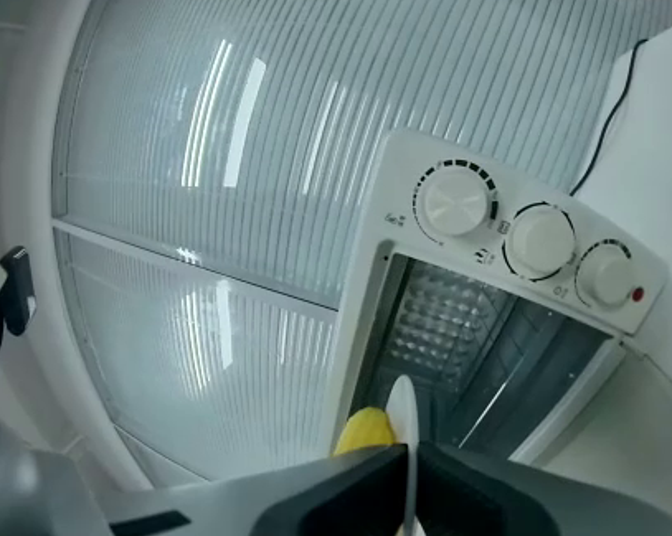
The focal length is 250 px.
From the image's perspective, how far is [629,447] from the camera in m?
0.075

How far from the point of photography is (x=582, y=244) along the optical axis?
0.116 meters

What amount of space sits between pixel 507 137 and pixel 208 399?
1.014 meters

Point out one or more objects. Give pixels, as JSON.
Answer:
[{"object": "corn", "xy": [365, 432]}, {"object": "cable", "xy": [611, 116]}]

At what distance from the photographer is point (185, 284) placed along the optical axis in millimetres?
620

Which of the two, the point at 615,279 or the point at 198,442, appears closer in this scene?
the point at 615,279

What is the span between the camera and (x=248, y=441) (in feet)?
2.415

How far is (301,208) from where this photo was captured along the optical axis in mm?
487

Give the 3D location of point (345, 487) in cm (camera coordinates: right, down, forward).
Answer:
(-0.1, 6.2, 5.5)

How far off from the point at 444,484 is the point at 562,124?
536 millimetres

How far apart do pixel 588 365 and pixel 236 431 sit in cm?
94.7

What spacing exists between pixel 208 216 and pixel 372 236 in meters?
0.502

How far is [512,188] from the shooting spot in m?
0.127

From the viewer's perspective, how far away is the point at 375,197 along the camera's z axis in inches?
6.18

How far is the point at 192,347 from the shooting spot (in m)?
0.678

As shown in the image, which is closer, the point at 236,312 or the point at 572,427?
the point at 572,427

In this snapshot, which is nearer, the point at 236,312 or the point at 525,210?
the point at 525,210

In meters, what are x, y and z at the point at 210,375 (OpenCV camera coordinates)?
(-0.381, 0.292, 0.688)
